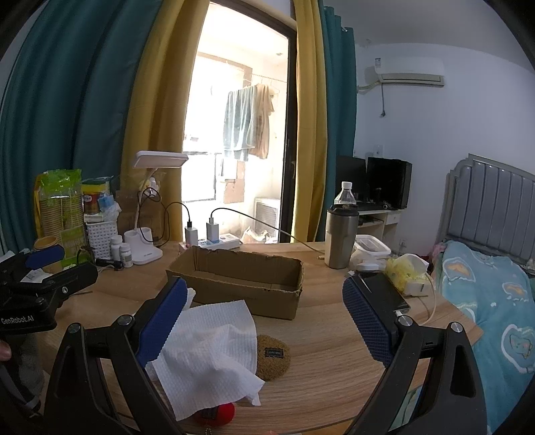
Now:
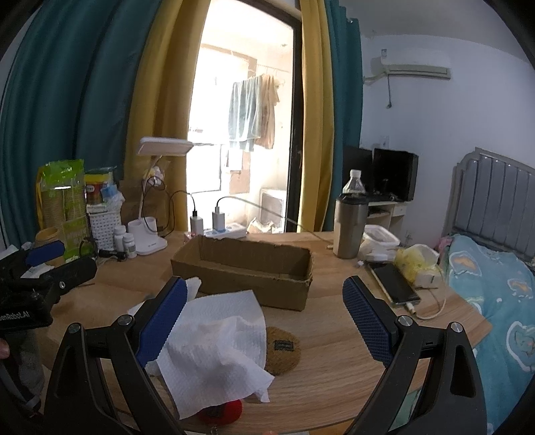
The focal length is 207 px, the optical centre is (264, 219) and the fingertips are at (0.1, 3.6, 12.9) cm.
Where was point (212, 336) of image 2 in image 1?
[205, 343]
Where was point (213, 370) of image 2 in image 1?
[206, 375]
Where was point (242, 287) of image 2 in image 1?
[235, 297]
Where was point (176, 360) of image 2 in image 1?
[172, 366]
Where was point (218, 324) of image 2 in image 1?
[211, 332]
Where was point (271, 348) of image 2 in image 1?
[262, 355]
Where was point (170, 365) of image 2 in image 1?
[166, 371]
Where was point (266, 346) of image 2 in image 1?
[257, 353]
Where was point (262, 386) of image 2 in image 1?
[254, 390]
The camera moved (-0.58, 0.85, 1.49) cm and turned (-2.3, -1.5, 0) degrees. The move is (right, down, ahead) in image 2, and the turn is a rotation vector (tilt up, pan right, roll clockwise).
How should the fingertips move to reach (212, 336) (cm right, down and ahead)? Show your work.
In image 1: (205, 343)
Lens distortion: too large to triangulate
Depth ≈ 21.3 cm
Right of the camera ≈ -6.2 cm
Down from the camera ≈ 14.0 cm
From the fingertips = (right, down, depth) - fingertips = (-6.2, 14.0, 21.3) - (0.1, 3.6, 12.9) = (-6.3, 10.4, 8.4) cm
Between the fingers? no
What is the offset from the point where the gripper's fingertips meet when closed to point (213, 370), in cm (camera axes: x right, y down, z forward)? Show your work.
In image 1: (206, 375)
Lens distortion: too large to triangulate
Depth ≈ 17.0 cm
Right of the camera ≈ -5.4 cm
Down from the camera ≈ 15.9 cm
From the fingertips = (right, down, depth) - fingertips = (-5.4, 15.9, 17.0) - (0.1, 3.6, 12.9) = (-5.5, 12.3, 4.1) cm
Between the fingers? no
